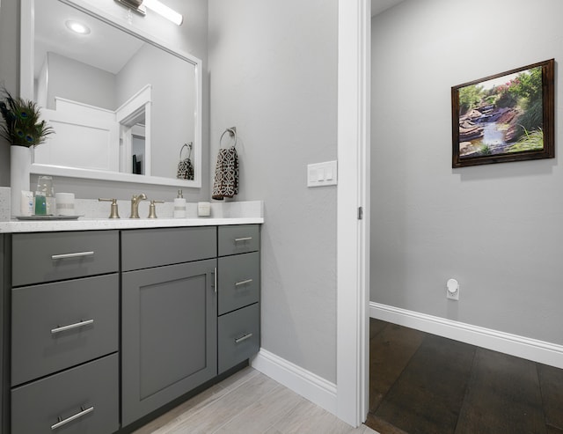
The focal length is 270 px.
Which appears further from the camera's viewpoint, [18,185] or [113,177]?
[113,177]

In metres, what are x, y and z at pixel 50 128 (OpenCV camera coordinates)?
(-1.10, -0.42, 1.29)

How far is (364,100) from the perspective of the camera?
1170 millimetres

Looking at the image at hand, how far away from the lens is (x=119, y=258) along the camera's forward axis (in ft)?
3.27

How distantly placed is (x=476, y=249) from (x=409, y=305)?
636 millimetres

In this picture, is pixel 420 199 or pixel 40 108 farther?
pixel 420 199

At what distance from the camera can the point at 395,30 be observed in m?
2.18

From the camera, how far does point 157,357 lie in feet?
3.62

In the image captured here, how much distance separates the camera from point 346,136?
1185mm

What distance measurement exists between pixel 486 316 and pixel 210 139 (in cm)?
222

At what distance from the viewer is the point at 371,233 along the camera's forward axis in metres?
2.33

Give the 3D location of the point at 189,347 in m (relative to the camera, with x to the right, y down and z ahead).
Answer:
(-0.41, 0.58, 1.21)

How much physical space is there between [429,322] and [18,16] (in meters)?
2.94

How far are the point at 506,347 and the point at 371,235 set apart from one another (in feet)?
3.66

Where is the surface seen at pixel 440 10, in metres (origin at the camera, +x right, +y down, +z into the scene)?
(1.16, -1.50, 1.96)

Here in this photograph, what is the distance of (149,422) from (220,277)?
0.67 m

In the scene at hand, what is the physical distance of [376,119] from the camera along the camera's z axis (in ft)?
7.56

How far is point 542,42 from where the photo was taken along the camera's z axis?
1.60m

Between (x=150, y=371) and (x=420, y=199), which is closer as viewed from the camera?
(x=150, y=371)

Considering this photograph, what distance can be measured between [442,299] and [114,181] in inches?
90.1

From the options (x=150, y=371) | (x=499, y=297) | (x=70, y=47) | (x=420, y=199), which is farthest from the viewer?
(x=420, y=199)

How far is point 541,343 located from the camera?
5.24 feet

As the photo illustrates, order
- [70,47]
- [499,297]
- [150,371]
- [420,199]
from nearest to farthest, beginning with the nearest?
[150,371]
[70,47]
[499,297]
[420,199]
